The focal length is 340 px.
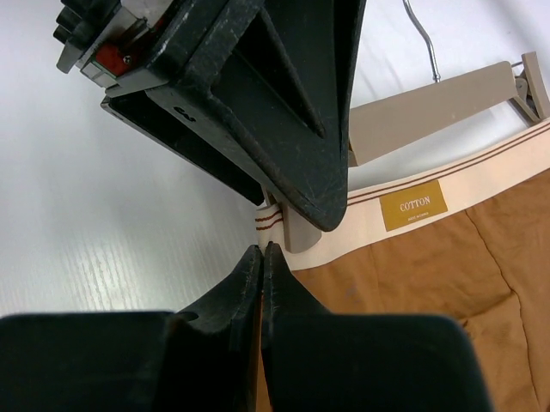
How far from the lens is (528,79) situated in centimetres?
29.6

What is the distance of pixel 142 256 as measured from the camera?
20.8 centimetres

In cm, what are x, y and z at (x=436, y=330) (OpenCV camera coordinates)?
(1.6, 1.2, 3.3)

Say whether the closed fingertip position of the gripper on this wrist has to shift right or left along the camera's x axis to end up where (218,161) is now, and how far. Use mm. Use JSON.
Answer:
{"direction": "left", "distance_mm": 21}

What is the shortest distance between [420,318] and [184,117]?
70 mm

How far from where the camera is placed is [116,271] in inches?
7.99

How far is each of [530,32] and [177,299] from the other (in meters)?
0.394

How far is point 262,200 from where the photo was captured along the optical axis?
17.1 cm

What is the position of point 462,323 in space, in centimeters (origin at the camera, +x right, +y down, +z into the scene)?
(12.3, 7.6, 22.3)

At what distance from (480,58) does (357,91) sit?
130 millimetres

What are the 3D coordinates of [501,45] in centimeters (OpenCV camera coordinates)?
(20.8, -15.2, 31.1)

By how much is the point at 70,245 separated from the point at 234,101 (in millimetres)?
173

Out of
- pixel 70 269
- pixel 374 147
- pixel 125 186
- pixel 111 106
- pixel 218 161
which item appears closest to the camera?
pixel 111 106

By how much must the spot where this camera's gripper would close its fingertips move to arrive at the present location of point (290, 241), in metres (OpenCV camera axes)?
(0.012, -0.003, 0.018)

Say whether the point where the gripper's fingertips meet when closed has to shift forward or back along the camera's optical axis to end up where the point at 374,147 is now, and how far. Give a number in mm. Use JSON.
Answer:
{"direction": "forward", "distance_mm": 26}

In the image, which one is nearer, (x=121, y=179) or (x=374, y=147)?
(x=374, y=147)

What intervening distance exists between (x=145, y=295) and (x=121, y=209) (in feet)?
0.186

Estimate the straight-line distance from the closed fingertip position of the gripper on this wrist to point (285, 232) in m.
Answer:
0.020

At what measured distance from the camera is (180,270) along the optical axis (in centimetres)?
20.9

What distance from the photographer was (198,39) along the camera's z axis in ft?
0.206

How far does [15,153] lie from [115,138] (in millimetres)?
61

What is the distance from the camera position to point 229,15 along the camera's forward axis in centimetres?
6.6

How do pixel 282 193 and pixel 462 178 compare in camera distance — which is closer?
pixel 282 193

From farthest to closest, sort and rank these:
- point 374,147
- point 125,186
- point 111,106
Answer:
point 125,186, point 374,147, point 111,106

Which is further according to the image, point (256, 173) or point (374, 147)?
point (374, 147)

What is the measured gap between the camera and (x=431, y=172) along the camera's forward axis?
25.2cm

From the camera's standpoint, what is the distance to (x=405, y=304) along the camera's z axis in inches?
8.72
